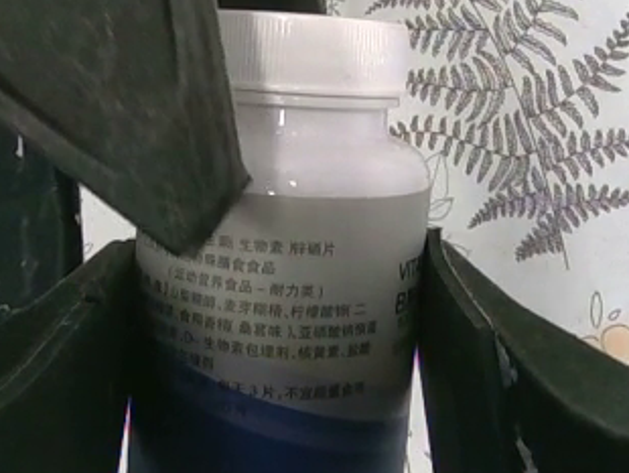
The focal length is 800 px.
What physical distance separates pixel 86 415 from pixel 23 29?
0.050 meters

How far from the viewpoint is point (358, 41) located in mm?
118

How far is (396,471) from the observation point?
0.137m

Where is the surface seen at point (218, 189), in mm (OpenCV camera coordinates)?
(-11, -6, 94)

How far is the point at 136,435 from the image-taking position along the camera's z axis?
134 millimetres

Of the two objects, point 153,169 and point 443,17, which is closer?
point 153,169

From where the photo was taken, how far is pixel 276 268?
11.5 centimetres

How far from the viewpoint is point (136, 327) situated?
0.132 meters

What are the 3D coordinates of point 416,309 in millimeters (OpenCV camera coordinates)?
(17, 12, 135)

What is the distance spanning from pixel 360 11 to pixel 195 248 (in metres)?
0.226

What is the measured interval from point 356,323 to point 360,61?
0.039 meters

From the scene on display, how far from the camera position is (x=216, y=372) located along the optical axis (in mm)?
120

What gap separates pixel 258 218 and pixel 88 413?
0.035 m

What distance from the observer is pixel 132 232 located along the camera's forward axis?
0.322 meters

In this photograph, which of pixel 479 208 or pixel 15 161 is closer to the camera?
pixel 479 208

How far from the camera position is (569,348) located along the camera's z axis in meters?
0.097

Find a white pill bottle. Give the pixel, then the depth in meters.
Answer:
[276, 329], 0.117 meters

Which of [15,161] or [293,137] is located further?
[15,161]
